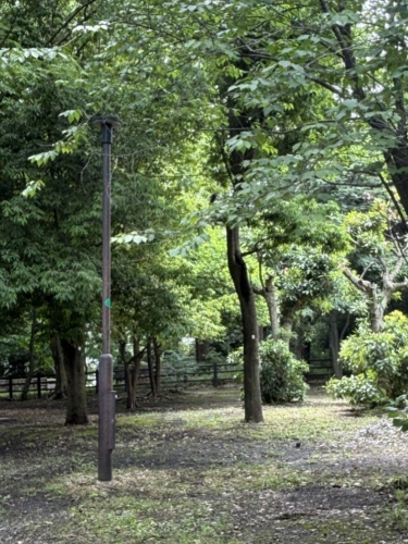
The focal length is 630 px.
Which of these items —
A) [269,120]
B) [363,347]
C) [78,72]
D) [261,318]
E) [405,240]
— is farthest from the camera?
[261,318]

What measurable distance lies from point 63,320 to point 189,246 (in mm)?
5661

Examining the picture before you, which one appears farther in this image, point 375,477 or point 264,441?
point 264,441

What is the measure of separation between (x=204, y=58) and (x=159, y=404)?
37.7 feet

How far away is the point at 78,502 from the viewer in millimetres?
5755

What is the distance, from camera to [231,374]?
70.8ft

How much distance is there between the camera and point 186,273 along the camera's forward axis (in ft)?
41.6

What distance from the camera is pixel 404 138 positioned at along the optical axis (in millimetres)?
4107

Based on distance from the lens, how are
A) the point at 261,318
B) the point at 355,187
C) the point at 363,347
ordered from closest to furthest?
the point at 355,187
the point at 363,347
the point at 261,318

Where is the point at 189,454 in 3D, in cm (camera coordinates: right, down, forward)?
(-19, 240, 814)

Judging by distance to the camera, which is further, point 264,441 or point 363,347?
point 363,347

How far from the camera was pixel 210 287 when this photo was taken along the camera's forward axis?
15.4m

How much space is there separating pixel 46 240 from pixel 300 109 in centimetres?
381

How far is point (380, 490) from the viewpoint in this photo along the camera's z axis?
568 cm

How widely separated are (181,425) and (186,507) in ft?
18.4

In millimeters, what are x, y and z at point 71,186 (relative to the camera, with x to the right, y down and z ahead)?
(-1909, -1205, 9367)

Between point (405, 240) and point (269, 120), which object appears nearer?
point (269, 120)

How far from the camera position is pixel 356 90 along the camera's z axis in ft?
16.1

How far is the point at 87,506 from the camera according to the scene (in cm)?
557

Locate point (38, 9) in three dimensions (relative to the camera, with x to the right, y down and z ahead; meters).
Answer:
(-2.31, -3.64, 9.35)

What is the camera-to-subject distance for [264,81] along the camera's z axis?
12.1ft

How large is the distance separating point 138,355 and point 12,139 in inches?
293

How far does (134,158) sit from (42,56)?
3731 millimetres
